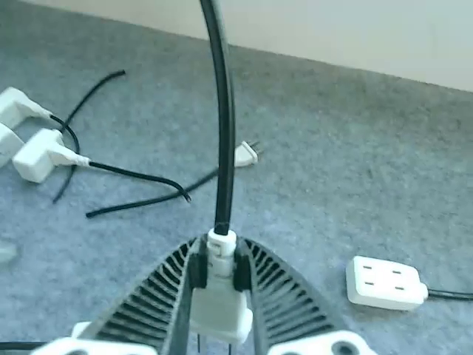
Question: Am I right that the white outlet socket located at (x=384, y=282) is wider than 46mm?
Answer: Nope

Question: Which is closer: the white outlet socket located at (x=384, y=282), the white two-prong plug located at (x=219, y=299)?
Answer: The white two-prong plug

